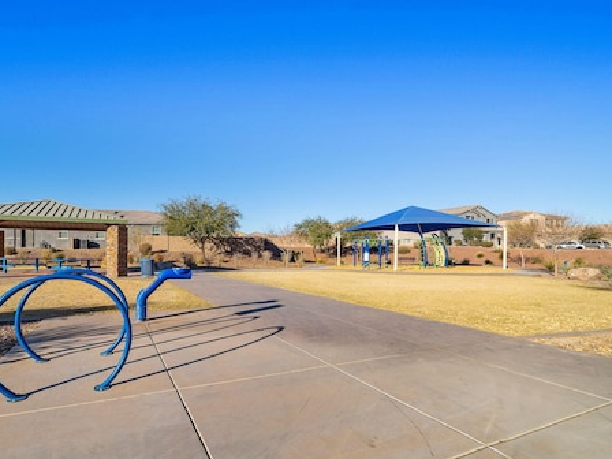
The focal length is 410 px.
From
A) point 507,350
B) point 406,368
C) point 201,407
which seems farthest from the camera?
point 507,350

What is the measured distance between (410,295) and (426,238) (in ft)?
72.6

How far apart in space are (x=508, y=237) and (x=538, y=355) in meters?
43.2

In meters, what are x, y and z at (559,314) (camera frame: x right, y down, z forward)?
(5.78, 2.01, 9.93)

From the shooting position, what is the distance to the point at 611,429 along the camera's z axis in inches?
140

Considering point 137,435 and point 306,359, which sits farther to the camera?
point 306,359

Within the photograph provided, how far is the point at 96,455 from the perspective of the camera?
269 cm

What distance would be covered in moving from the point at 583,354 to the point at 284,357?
4294 millimetres

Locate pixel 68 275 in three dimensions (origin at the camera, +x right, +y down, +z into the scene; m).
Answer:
(-2.59, 0.50, 4.17)

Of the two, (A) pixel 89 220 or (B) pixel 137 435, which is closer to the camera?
(B) pixel 137 435

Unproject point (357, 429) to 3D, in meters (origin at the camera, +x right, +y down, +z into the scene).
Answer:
(0.41, 1.65, 3.32)

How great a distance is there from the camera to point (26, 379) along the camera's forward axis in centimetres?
421

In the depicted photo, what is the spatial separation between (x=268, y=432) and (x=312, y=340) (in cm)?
336

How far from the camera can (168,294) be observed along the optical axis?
488 inches

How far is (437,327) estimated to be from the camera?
798 cm

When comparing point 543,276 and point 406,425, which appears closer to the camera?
point 406,425

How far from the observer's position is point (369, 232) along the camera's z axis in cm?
4797

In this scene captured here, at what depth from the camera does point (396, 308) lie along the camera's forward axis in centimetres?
1058

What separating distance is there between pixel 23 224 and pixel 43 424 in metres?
20.1

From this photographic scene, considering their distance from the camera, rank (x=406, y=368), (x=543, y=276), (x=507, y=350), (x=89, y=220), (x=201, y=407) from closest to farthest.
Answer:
1. (x=201, y=407)
2. (x=406, y=368)
3. (x=507, y=350)
4. (x=89, y=220)
5. (x=543, y=276)

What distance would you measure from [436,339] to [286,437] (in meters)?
4.37

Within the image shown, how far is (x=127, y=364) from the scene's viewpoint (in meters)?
4.91

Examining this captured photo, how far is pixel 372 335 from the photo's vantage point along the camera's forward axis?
7069mm
